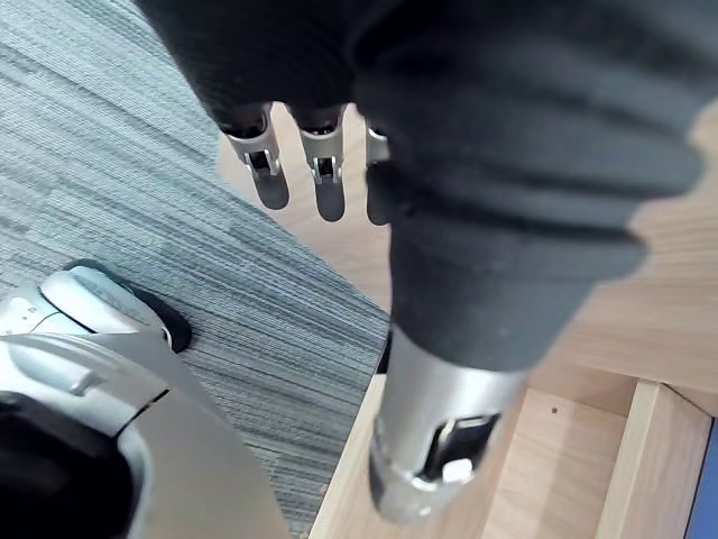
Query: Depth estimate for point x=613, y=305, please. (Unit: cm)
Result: Somewhere near 23.2 centimeters.
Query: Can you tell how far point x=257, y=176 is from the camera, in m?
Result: Around 0.164 meters.
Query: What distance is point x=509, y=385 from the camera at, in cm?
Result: Roughly 6.3 centimeters.
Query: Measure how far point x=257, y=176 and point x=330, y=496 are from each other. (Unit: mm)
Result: About 648 millimeters.
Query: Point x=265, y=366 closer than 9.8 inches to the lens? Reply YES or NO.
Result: NO
